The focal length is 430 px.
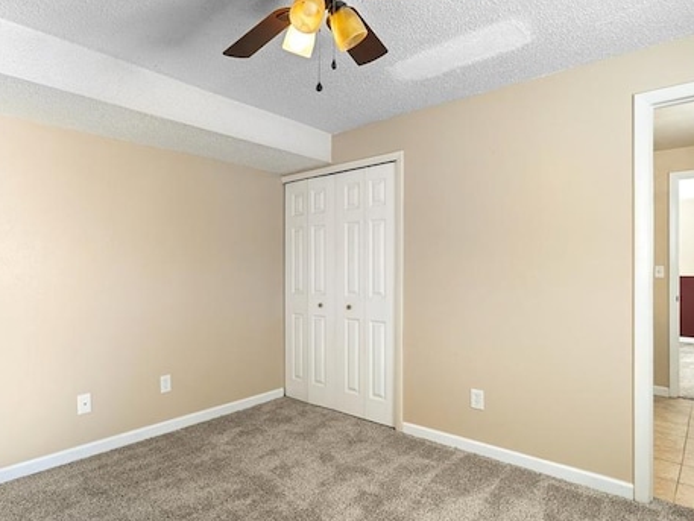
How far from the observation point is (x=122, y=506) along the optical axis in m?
2.07

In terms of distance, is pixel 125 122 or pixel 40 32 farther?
pixel 125 122

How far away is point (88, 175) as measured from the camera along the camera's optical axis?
8.78ft

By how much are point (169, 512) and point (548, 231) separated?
258cm

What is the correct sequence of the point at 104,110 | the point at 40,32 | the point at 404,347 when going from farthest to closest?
the point at 404,347, the point at 104,110, the point at 40,32

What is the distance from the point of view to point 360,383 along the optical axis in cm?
356

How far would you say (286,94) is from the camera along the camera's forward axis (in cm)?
283

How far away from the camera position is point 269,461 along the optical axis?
8.77 feet

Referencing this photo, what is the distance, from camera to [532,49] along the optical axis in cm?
239

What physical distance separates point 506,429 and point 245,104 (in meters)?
2.72

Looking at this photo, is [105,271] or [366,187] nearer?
[105,271]

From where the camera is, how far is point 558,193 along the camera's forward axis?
8.86 feet

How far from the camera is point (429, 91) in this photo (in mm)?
2887

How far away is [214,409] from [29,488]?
1.40 metres

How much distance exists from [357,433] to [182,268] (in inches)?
71.2

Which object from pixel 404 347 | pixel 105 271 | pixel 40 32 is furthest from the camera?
pixel 404 347

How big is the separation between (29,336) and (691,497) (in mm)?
3784

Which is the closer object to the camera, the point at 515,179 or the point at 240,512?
the point at 240,512

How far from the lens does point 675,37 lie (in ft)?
7.79

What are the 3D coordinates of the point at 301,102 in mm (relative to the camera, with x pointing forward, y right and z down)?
(2970, -327, -1086)

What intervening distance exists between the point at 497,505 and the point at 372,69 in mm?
2419

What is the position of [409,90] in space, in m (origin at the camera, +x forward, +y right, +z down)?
(2.85, 0.38, -1.09)

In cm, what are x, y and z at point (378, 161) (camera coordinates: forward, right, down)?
(343, 23, -77)
